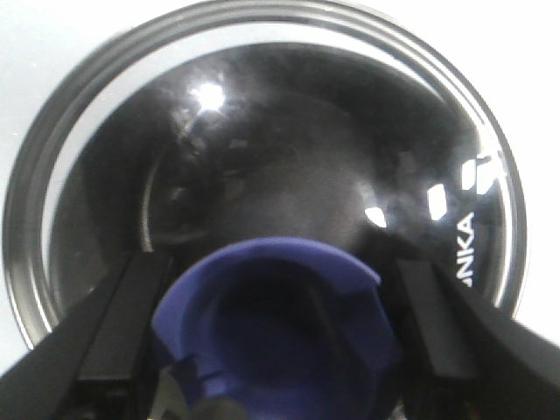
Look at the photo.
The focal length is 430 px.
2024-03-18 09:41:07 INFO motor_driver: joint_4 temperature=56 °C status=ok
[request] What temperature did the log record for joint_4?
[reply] 56 °C
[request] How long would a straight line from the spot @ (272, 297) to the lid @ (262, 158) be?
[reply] about 12.8 cm
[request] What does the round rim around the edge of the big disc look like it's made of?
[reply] Shiny metal
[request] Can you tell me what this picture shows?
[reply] A dark, shiny round lid with a silver rim on a pale surface, with a blue-purple cup-like object and blurry dark gripper parts in front of it.
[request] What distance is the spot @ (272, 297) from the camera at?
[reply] about 9.8 cm
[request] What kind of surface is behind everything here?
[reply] A plain, pale surface
